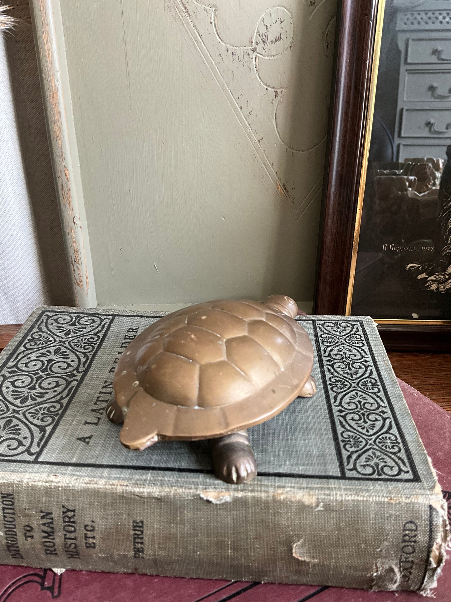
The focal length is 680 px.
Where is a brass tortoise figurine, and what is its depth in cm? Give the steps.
Position in the image: (213, 378)
Endpoints: (112, 421), (308, 338)
Apparent size = √((308 − 112)² + (421 − 338)²) = 213 px
Real size ≈ 9.8 cm
Depth = focal length × real size ÷ apparent size = 680 × 9.8 ÷ 213 = 31.3 cm
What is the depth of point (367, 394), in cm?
37.0
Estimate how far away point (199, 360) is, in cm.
31.1
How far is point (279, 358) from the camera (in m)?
0.324
